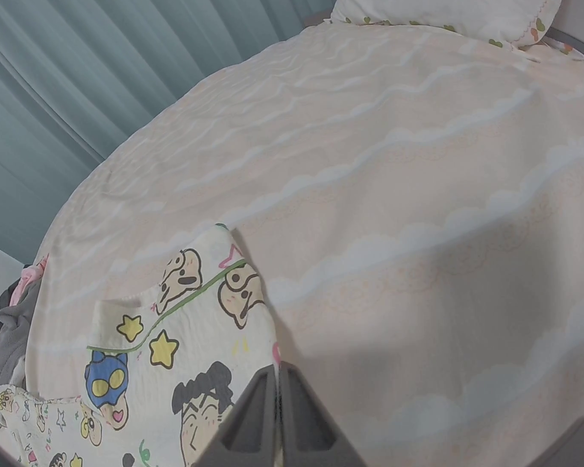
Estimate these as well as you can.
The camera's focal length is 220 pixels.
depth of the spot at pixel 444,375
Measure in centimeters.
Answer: 7 centimeters
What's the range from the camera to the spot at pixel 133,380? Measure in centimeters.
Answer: 10 centimeters
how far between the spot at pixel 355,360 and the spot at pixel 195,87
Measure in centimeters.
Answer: 91 centimeters
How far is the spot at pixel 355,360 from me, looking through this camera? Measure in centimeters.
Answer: 8 centimeters
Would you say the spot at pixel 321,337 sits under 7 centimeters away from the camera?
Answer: nope
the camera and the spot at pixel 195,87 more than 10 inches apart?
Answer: yep
